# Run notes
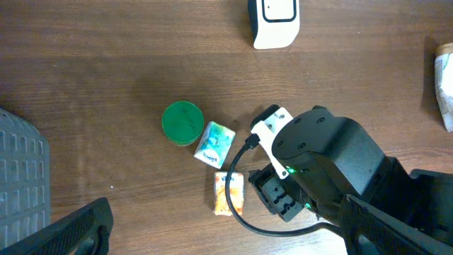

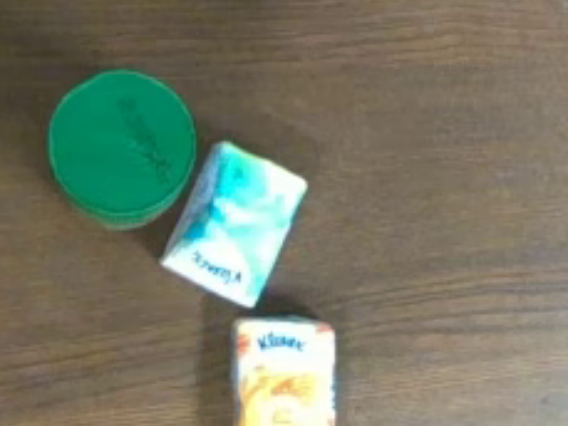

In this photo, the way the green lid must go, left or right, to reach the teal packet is right.
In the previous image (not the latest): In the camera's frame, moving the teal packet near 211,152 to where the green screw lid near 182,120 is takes 4.1 cm to the left, 5.5 cm up and 5.1 cm back.
